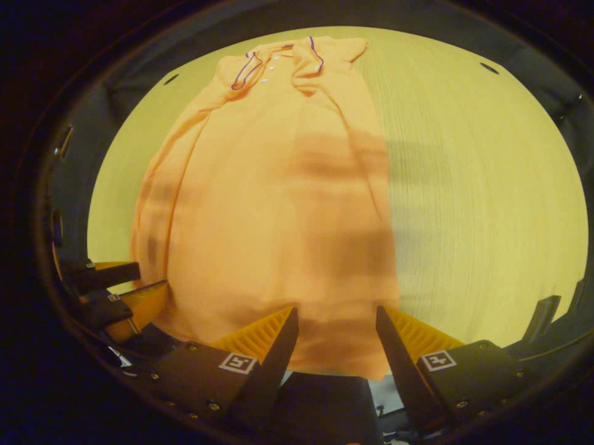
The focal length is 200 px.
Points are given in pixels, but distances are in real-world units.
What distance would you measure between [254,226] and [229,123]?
0.135 meters

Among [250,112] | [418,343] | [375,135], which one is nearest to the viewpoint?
[418,343]

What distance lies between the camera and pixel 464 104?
0.136 metres

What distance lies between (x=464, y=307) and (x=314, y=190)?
176 mm

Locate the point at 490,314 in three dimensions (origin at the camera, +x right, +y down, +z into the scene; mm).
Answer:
(177, 103, 98)

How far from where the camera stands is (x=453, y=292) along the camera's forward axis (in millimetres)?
115

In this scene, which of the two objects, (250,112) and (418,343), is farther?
(250,112)

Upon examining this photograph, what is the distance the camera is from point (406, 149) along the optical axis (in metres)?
0.144

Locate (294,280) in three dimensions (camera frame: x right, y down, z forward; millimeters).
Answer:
(-3, 49, 142)

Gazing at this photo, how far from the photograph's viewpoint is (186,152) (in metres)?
0.185

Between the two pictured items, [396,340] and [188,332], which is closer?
[396,340]

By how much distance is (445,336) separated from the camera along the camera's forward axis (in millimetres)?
70

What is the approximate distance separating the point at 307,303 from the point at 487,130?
0.290 m

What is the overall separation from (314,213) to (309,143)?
0.230 feet

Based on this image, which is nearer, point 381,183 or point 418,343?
point 418,343

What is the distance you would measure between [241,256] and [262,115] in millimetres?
156

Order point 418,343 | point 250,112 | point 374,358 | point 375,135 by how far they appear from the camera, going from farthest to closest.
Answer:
1. point 250,112
2. point 375,135
3. point 374,358
4. point 418,343

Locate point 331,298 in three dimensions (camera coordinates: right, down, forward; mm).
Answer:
(24, 64, 135)

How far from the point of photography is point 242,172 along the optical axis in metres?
0.164

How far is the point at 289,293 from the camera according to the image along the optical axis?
14.1 cm

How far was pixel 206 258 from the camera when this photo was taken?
0.159 m

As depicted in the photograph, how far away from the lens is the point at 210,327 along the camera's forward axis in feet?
0.494

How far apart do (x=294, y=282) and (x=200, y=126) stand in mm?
219
